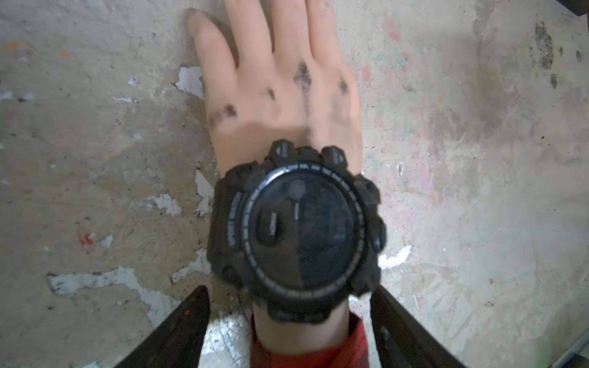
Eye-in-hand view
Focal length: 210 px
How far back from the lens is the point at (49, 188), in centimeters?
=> ~9.1 cm
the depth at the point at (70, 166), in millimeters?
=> ~94 mm
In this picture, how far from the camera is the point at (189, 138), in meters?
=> ~0.112 m
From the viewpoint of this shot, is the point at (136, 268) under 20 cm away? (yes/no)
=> yes
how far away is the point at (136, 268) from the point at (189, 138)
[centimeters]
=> ~6.7 cm
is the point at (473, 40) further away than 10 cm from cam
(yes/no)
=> yes
